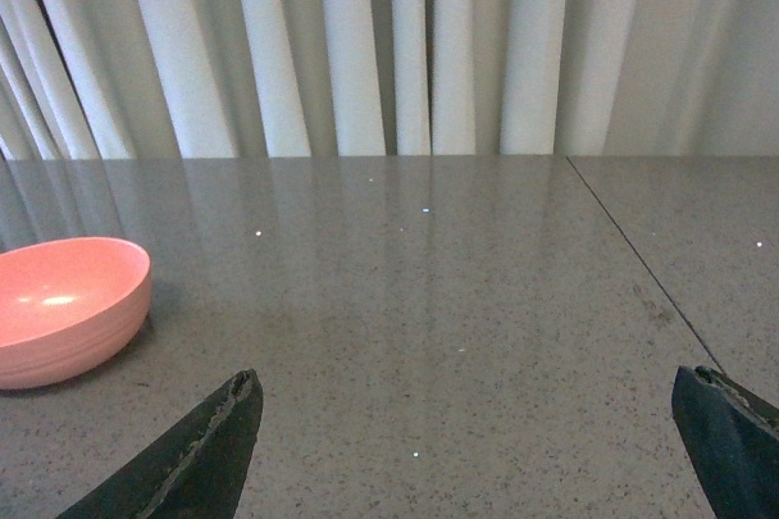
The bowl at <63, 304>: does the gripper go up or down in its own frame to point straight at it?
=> In gripper coordinates, pointing straight at the bowl at <63, 304> requires the gripper to move down.
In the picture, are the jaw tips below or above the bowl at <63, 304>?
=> The jaw tips appear below the bowl at <63, 304> in the picture.
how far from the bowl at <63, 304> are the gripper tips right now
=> The distance from the fingertips to the bowl at <63, 304> is 0.393 m.
